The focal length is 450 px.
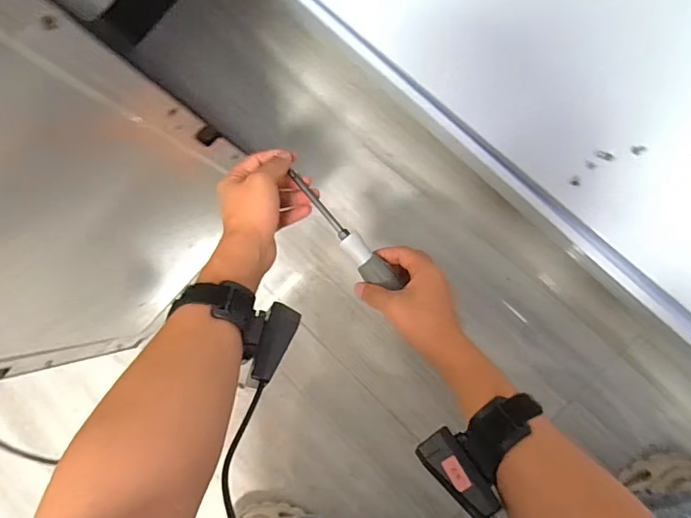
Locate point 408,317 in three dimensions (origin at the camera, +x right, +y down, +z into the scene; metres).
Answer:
(0.057, 0.052, 0.409)

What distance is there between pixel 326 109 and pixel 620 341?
0.49 metres

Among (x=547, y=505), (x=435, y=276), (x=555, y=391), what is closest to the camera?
(x=547, y=505)

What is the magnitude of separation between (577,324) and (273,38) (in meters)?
0.56

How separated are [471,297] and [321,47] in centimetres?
40.2

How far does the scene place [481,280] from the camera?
1.979 feet

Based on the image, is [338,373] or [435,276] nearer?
[435,276]

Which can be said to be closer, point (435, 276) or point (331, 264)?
point (435, 276)

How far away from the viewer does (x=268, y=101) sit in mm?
645

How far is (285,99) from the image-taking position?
641 mm

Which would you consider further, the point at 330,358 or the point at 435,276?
the point at 330,358

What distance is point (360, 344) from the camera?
2.044 feet

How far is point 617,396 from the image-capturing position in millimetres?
556

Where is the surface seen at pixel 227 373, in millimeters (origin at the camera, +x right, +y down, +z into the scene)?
(-86, 84, 331)

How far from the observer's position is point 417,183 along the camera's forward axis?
23.53 inches

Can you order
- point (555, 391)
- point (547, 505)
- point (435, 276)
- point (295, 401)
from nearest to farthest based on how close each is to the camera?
point (547, 505)
point (435, 276)
point (555, 391)
point (295, 401)

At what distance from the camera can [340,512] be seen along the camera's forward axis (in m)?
0.59

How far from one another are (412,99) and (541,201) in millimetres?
176

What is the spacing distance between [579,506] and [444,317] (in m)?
0.17

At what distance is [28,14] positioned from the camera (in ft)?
0.70

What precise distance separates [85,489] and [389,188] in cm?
47.4

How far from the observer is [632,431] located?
553 millimetres

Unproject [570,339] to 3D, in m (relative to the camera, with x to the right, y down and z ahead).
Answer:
(0.282, 0.101, 0.570)
